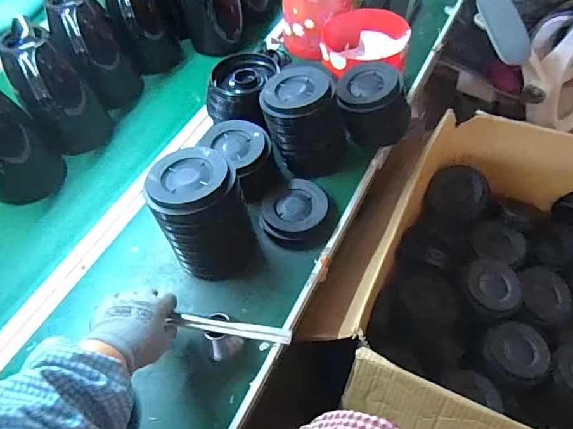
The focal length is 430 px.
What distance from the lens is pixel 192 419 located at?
544 millimetres

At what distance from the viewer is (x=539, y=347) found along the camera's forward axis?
0.770 metres

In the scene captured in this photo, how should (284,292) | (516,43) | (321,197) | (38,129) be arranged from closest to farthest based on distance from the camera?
1. (284,292)
2. (321,197)
3. (38,129)
4. (516,43)

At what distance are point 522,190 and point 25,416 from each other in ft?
3.320

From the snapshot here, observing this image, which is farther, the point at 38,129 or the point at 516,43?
the point at 516,43

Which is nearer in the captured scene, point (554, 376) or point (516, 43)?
point (554, 376)

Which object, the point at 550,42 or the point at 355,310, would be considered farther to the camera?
the point at 550,42

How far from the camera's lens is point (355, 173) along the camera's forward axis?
847mm

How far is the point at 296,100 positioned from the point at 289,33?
36.6 centimetres

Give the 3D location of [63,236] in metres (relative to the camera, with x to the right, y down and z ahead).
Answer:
(-0.367, 0.040, 0.733)

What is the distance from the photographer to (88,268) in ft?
2.288

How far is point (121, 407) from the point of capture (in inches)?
16.02

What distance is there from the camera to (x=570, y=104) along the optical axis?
4.418 ft

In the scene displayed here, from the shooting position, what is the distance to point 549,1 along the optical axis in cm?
114.9

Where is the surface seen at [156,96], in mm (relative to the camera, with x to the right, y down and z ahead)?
(-277, -252, 963)

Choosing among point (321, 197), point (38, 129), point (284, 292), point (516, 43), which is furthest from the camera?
point (516, 43)

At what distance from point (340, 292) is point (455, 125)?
16.99 inches

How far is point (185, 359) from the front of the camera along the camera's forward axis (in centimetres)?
59.1

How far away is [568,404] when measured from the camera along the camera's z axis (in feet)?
2.386

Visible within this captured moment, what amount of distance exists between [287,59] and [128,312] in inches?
26.59

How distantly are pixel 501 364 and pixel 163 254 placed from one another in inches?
25.03

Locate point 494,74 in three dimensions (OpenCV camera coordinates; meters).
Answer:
(0.606, -0.405, 1.233)

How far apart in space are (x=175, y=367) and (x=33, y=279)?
28.5cm
